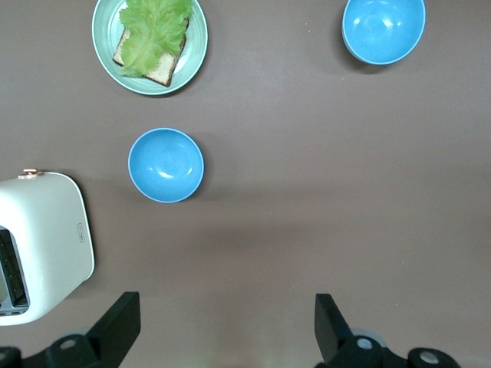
Question: What's the range from the camera to the toaster?
a. 91.2 cm
b. 46.6 cm
Answer: b

Question: I'm curious how wide the blue bowl at [166, 165] is.
a. 22.2 cm
b. 13.4 cm
Answer: b

Question: Tell me how far into the scene the blue bowl at [166, 165] sits, measured from the camera.
a. 57.1 cm
b. 26.5 cm
Answer: a

